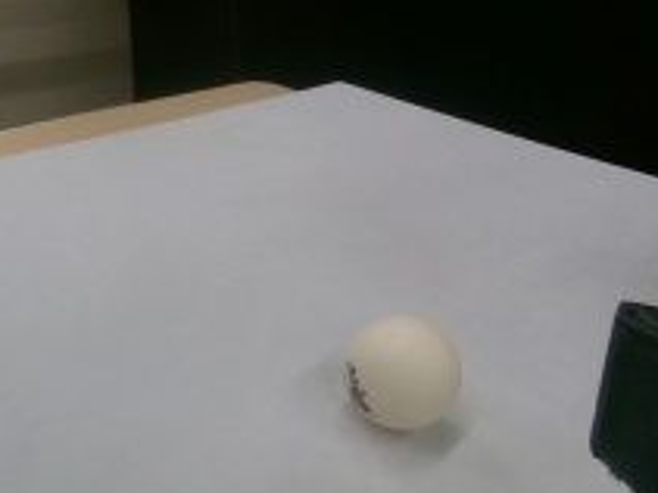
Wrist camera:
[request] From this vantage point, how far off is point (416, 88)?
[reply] 1114 mm
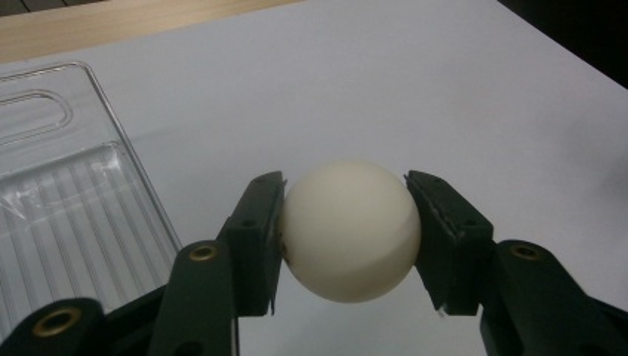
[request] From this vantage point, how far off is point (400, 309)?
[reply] 226 mm
